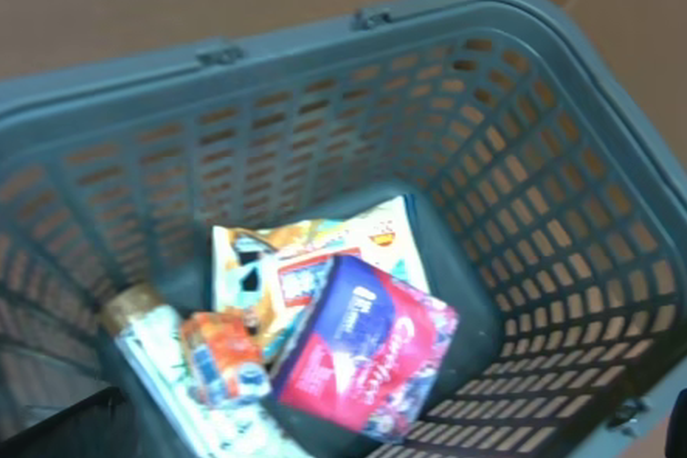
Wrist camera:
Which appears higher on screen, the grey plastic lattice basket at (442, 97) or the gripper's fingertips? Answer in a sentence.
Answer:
In the photo, the grey plastic lattice basket at (442, 97) appears higher than the gripper's fingertips.
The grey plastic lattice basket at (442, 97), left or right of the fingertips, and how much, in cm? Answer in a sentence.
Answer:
The lateral offset of the grey plastic lattice basket at (442, 97) from the gripper fingertips is 4.3 cm to the right.
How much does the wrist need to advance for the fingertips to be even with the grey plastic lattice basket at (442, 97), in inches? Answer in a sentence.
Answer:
The grey plastic lattice basket at (442, 97) lies ahead of the gripper tips, along the gripper axis, by 15.3 in.
